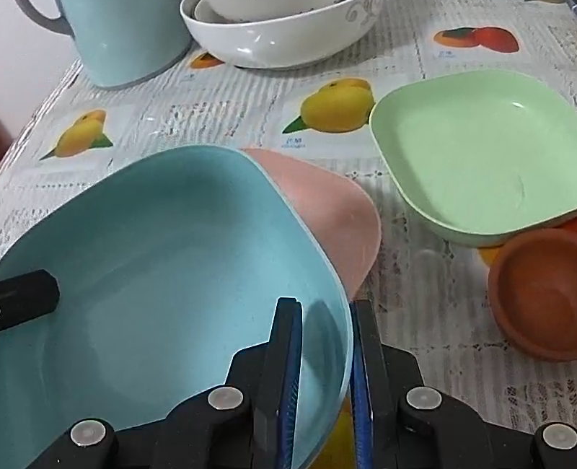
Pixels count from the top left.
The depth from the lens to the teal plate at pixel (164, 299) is 15.4 cm.
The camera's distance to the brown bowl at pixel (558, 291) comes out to 20.2 cm.
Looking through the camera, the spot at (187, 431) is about 6.9 cm away.
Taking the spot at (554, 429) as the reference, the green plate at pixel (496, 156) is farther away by 21.0 cm.
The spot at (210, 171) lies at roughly 16.0 cm from the camera.
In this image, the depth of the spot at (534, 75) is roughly 31.6 cm.
